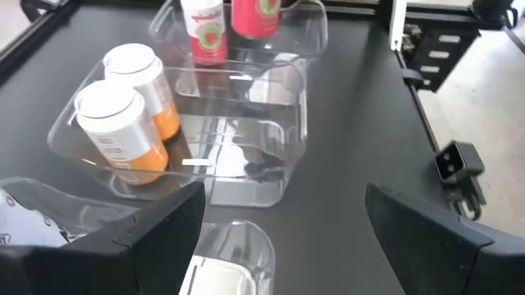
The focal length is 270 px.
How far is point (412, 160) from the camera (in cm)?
41.6
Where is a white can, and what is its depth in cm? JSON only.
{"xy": [134, 65], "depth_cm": 30.5}
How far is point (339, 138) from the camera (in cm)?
43.5
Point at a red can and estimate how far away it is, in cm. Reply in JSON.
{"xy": [254, 12], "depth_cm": 34.3}
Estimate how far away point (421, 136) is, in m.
0.447
